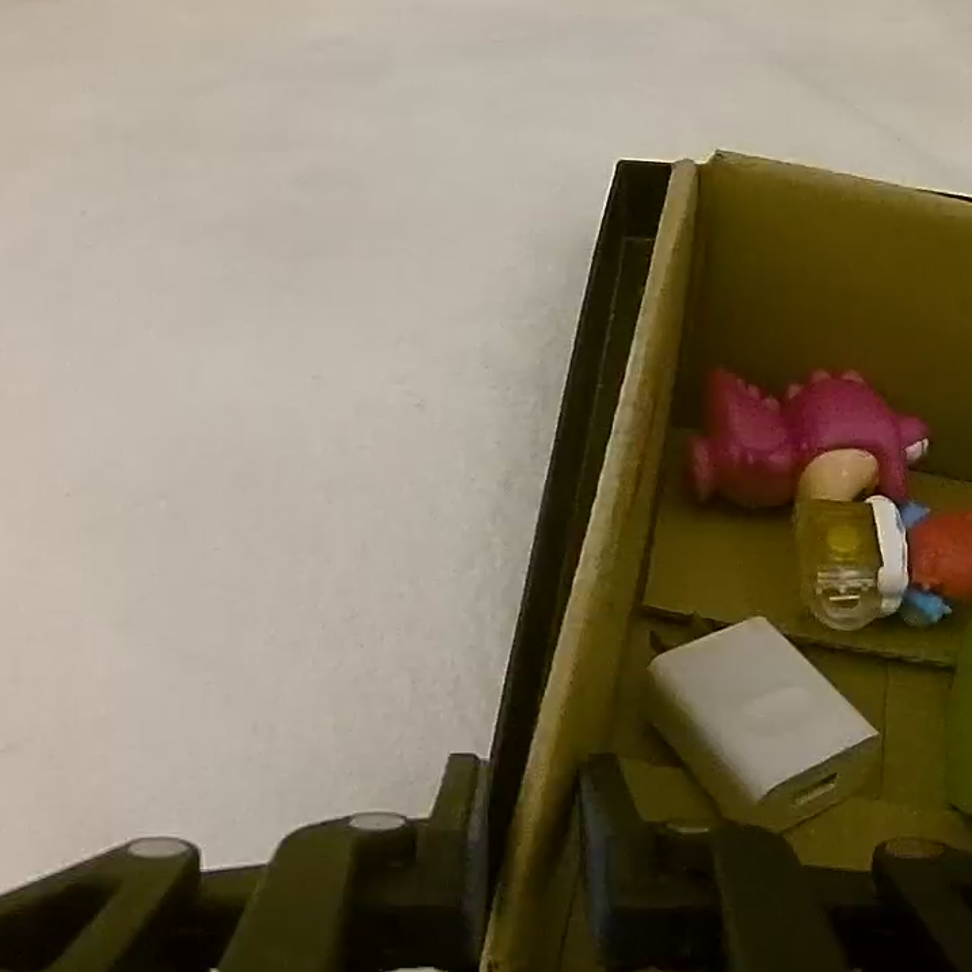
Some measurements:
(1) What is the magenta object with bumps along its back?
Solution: It is a toy figure that looks like a dinosaur.
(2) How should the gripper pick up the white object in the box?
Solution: Grip it gently by its opposite long sides.
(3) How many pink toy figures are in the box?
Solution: There is one pink toy figure in the box.
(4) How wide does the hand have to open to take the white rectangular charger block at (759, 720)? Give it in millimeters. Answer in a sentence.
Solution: I'd say 49 millimetres.
